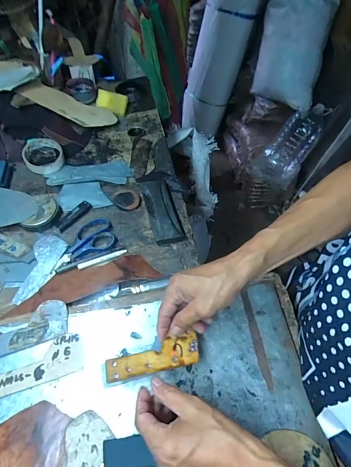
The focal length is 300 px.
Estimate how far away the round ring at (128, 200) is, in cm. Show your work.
Endpoints: (112, 200), (140, 200)
Real size ~ 5.7 cm
Size in pixels = 140 - 112 = 28 px
Depth = focal length * real size / size in pixels = 300 * 5.7 / 28 = 61.1 cm
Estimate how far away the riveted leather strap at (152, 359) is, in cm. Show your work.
Endpoints: (105, 372), (198, 345)
Real size ~ 12.3 cm
Size in pixels = sqrt((198 - 105)**2 + (372 - 345)**2) = 97 px
Depth = focal length * real size / size in pixels = 300 * 12.3 / 97 = 38.0 cm
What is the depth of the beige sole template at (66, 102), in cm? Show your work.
Endpoints: (21, 87), (112, 125)
Real size ~ 25.5 cm
Size in pixels = sqrt((112 - 21)**2 + (125 - 87)**2) = 99 px
Depth = focal length * real size / size in pixels = 300 * 25.5 / 99 = 77.3 cm
